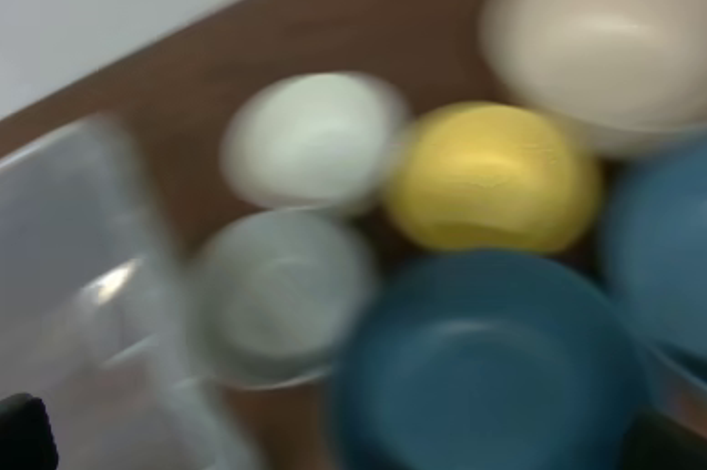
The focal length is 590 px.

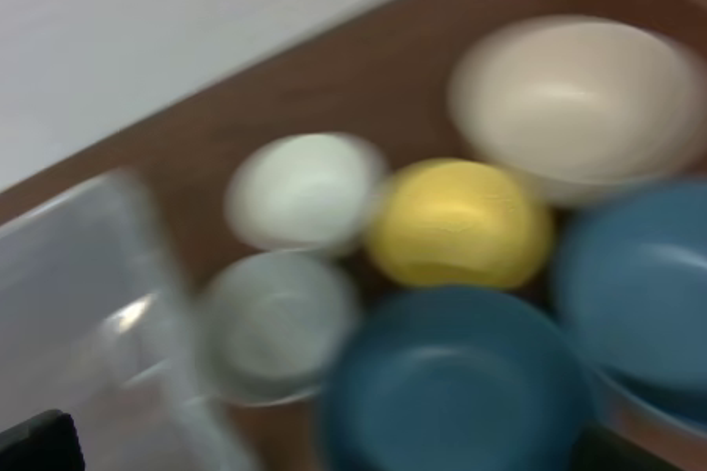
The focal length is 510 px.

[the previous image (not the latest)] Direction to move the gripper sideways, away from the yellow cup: left.
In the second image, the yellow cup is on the right.
